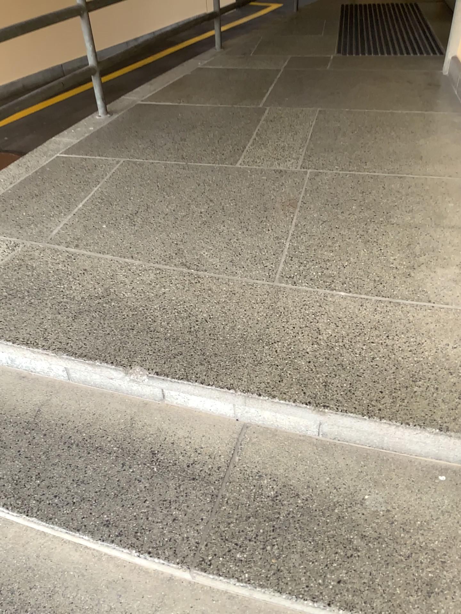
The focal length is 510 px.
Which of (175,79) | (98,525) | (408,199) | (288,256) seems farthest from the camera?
(175,79)

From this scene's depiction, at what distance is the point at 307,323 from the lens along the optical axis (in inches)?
49.6

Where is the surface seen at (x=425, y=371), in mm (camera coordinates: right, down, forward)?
(430, 157, 1117)

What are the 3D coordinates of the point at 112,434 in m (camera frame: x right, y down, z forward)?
(-0.28, 0.32, 1.21)

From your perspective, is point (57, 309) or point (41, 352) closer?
point (41, 352)

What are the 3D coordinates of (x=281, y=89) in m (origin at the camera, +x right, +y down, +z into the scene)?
(0.28, -1.16, 2.78)

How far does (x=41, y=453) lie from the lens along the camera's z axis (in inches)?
46.2

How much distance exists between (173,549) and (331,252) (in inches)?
36.0

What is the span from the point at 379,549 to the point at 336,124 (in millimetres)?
1866

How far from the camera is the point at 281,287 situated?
1378 mm

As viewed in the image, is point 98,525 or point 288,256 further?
point 288,256

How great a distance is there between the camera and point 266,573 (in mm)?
945

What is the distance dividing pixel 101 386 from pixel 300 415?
529 mm

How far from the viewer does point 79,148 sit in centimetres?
222

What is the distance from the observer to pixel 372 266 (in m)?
1.44

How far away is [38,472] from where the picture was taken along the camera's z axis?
1134 millimetres

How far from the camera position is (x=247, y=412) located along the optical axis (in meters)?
1.19

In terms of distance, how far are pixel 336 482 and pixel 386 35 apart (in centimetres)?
352

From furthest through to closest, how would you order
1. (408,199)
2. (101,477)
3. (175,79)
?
(175,79)
(408,199)
(101,477)

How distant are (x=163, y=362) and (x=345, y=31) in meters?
3.51

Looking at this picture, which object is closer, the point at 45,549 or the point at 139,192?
the point at 45,549

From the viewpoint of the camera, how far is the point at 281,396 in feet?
3.59

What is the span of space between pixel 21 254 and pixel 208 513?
1011mm
